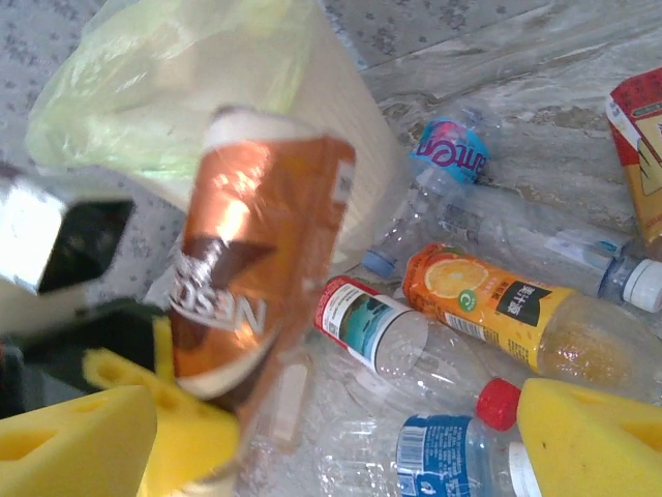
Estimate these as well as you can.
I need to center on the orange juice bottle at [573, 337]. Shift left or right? right
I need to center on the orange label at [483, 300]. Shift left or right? right
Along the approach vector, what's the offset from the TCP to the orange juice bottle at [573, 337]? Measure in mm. 131 millimetres
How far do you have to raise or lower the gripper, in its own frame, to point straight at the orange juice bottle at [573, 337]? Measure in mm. 83 millimetres down
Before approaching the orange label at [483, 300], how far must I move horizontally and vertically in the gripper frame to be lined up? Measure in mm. 109 millimetres right and 86 millimetres down
